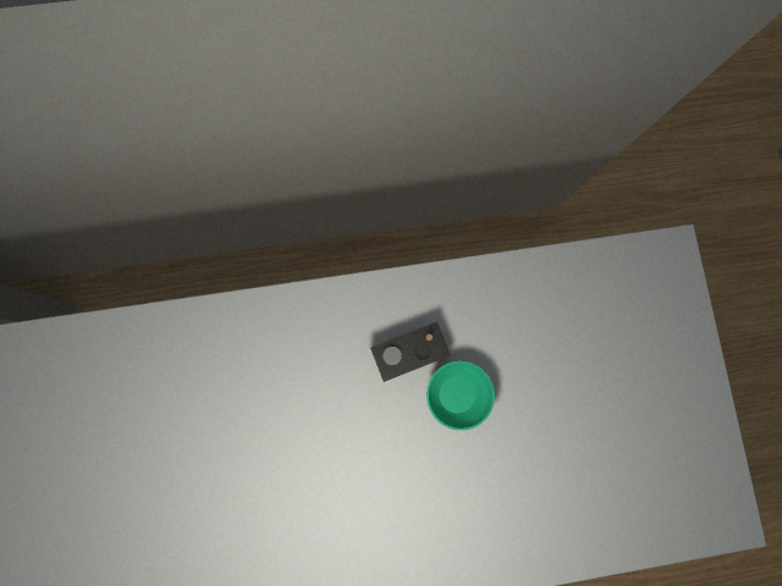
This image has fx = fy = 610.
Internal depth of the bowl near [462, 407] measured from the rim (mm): 42
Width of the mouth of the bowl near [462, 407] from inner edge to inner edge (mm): 118
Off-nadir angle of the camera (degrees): 9
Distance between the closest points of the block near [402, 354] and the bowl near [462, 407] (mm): 11
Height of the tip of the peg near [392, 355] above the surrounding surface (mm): 8
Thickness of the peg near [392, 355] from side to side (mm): 34
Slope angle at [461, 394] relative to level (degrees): 0
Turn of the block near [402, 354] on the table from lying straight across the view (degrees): 21
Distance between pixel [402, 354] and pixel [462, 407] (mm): 156
